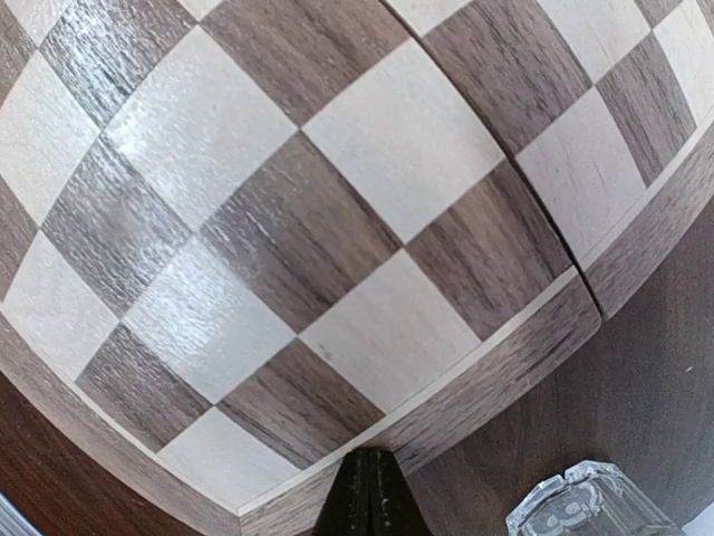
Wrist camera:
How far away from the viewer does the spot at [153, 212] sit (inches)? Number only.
3.3
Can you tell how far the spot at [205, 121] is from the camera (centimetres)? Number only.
8.0
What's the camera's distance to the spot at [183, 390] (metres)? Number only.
0.098
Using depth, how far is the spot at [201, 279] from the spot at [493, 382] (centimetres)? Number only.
8.8
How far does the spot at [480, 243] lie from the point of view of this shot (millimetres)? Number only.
97
